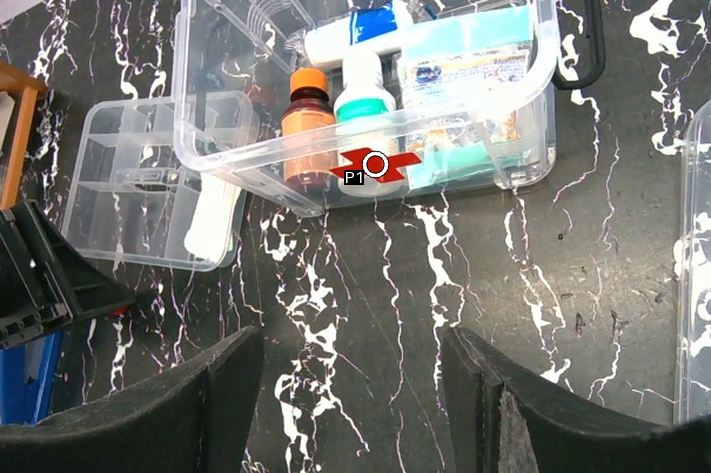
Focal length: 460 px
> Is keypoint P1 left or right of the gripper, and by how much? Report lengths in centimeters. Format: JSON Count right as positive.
{"right_cm": 1.0}
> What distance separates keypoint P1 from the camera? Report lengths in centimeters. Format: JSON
{"value_cm": 28.4}
